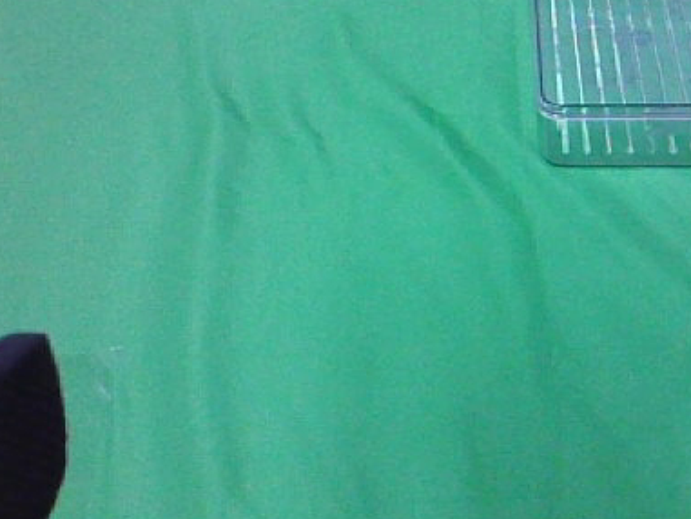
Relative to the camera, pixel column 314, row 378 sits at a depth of 15.8 inches.
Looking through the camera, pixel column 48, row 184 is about 18.7 inches away.
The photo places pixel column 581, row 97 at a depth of 18.6 inches.
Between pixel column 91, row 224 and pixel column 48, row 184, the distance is 1.5 inches.
